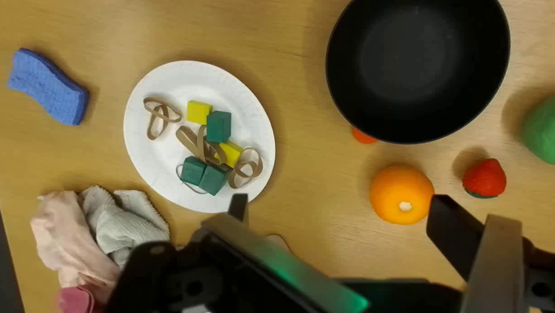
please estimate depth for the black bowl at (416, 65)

The camera is 0.394 m from the black bowl at (416, 65).

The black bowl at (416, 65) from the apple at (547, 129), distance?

My estimate is 0.148 m.

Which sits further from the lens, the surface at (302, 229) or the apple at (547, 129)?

I think the surface at (302, 229).

